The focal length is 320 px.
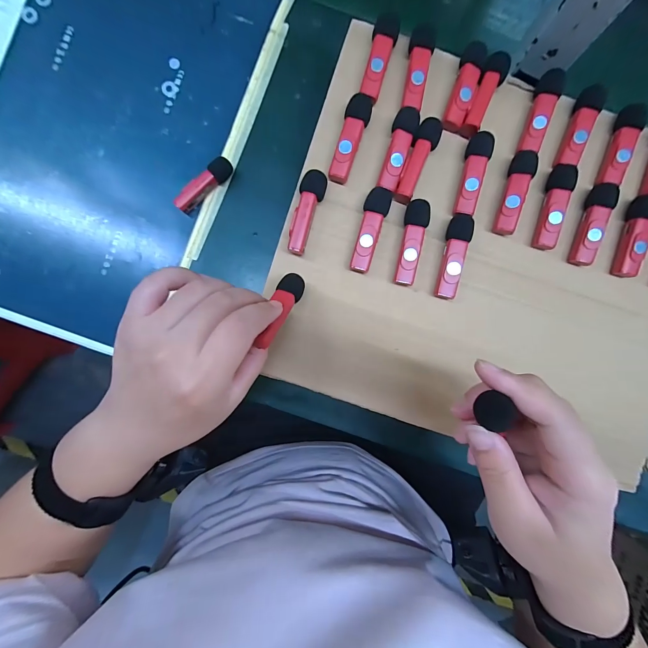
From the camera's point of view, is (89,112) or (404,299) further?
(89,112)

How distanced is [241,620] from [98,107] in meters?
0.43

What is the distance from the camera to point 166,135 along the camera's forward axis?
31.1 cm

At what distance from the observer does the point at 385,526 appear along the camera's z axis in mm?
291

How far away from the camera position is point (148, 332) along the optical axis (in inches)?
7.05

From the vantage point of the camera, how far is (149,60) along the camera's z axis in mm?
309

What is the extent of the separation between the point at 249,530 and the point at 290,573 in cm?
7.6

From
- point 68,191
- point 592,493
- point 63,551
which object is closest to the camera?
point 592,493

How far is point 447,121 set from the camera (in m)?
0.25

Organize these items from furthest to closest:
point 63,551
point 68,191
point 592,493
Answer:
point 68,191, point 63,551, point 592,493

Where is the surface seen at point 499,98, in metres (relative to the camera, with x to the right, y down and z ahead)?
(0.148, -0.190, 0.266)

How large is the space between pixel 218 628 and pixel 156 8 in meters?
0.50

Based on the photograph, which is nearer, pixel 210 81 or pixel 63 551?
pixel 63 551

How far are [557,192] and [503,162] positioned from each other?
0.05m

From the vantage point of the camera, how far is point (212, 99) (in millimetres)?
313

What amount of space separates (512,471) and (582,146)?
0.26 metres

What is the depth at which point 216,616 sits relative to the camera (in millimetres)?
175

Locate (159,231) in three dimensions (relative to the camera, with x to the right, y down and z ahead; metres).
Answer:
(-0.163, -0.091, 0.313)

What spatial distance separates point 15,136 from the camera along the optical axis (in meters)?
0.30

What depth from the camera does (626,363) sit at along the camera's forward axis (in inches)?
10.82

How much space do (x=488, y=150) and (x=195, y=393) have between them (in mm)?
274

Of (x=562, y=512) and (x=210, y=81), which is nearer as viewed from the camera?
(x=562, y=512)

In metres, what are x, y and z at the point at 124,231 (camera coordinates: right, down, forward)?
(-0.195, -0.091, 0.309)
